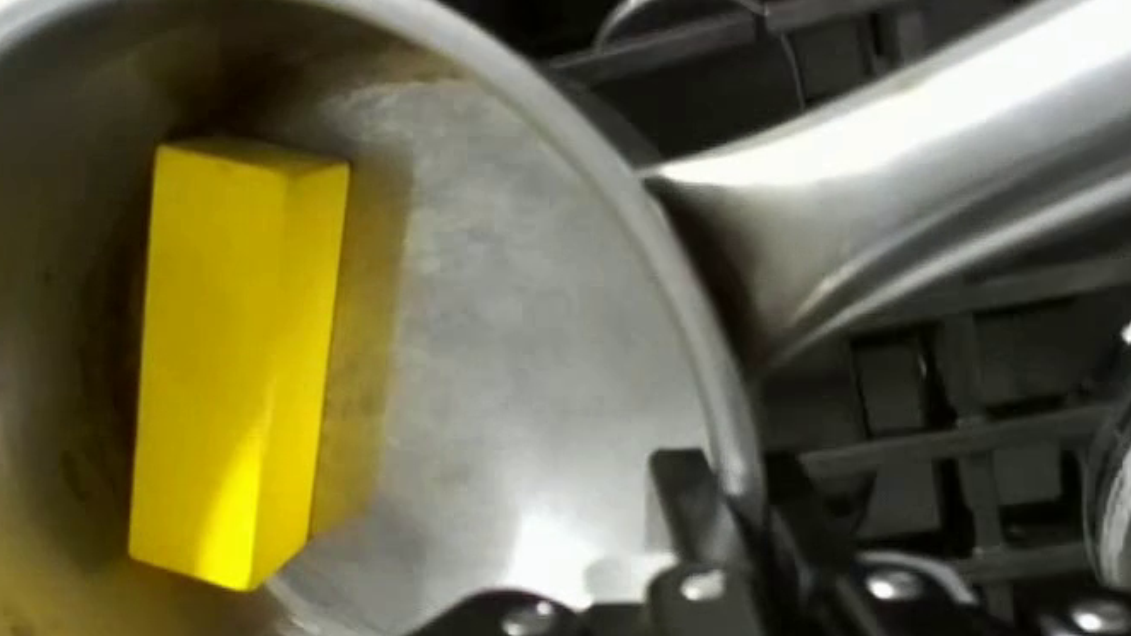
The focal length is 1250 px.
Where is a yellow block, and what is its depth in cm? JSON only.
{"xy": [232, 365], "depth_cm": 21.8}
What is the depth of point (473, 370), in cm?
22.5
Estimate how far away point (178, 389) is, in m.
0.223
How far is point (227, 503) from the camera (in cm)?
22.7
